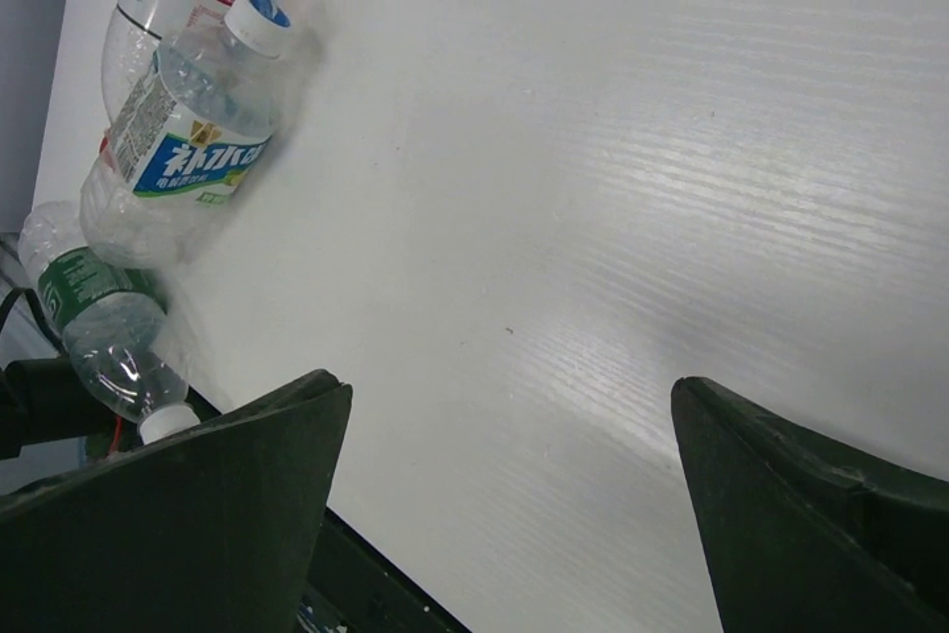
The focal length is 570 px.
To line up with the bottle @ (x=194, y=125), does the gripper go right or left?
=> left
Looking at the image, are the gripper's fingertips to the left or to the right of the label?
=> right
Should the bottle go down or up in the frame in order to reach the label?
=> down
